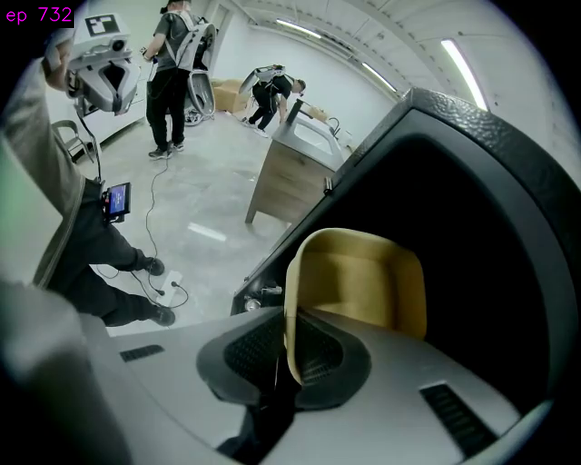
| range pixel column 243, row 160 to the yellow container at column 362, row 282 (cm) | 189.5 |
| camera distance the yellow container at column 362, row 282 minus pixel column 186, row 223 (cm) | -81.9 |
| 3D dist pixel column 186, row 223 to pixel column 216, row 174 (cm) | 65.4 |
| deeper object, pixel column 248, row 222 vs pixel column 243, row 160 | pixel column 243, row 160 |
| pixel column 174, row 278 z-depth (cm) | 74.4 |
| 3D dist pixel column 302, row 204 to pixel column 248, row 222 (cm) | 52.0 |
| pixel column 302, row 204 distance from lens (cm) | 96.3 |
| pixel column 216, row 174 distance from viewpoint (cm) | 129.8 |
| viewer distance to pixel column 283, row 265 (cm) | 23.3 |
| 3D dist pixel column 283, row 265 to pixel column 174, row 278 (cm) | 93.5 |
